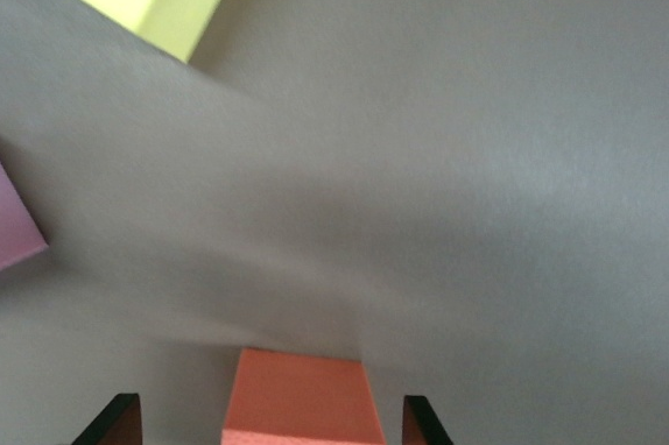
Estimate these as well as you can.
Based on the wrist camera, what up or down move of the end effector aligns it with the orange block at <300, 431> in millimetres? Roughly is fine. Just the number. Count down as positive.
6
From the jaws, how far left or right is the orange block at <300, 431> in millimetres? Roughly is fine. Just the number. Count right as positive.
10
